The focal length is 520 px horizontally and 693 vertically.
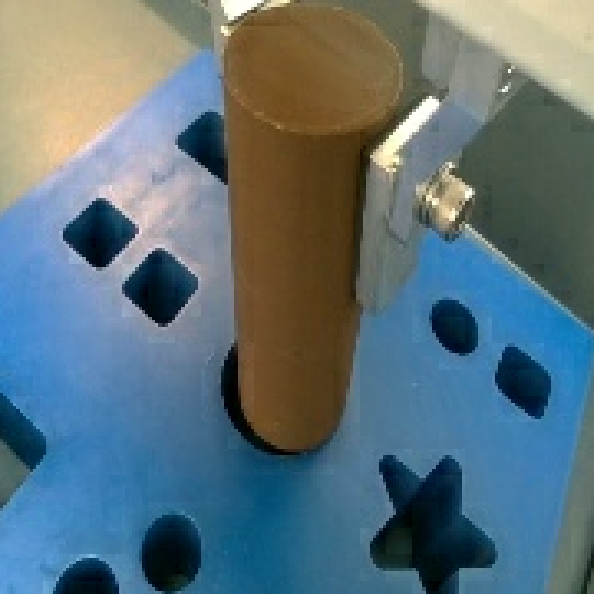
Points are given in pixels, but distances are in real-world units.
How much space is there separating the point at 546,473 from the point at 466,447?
3.3 cm

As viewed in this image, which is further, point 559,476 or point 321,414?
point 559,476

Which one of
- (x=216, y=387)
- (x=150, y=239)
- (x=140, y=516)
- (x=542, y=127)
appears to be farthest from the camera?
(x=542, y=127)

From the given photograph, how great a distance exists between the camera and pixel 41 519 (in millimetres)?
155

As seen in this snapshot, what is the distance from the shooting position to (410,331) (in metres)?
0.217

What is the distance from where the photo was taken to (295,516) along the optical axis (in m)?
0.171

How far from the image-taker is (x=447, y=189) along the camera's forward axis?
113 millimetres

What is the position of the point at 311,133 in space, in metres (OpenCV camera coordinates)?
(0.003, -0.024, 0.103)

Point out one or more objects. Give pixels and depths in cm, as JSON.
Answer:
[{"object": "board", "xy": [249, 556], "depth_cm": 16.2}, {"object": "peg", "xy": [308, 226], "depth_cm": 11.7}]

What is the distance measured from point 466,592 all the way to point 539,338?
3.94 inches

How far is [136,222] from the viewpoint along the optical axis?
218 mm

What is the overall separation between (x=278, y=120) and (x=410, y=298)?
136mm

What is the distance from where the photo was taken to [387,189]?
4.28 inches

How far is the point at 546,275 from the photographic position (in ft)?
1.032

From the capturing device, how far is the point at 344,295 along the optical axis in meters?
0.135

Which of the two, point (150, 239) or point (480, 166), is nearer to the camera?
point (150, 239)

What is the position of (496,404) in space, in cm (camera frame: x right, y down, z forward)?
(8.1, 3.3, 20.8)
